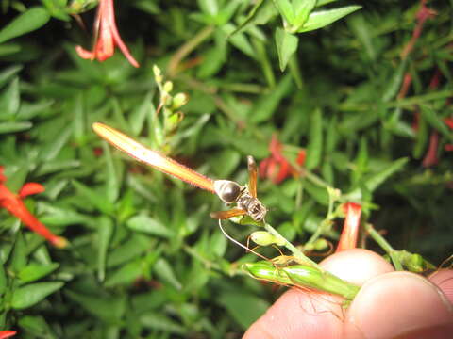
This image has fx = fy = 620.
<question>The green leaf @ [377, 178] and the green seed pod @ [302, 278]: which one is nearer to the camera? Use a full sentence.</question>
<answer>Checking the green leaf @ [377, 178] against the green seed pod @ [302, 278], the one with less depth is the green seed pod.</answer>
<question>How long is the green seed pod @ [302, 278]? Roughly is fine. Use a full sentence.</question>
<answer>The overall length of the green seed pod @ [302, 278] works out to 1 inch.</answer>
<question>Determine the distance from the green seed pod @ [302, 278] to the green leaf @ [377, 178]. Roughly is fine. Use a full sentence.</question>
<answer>The distance of the green seed pod @ [302, 278] from the green leaf @ [377, 178] is about 2 inches.</answer>
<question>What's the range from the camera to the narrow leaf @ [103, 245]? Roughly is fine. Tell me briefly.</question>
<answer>The narrow leaf @ [103, 245] is at a depth of 7 inches.</answer>
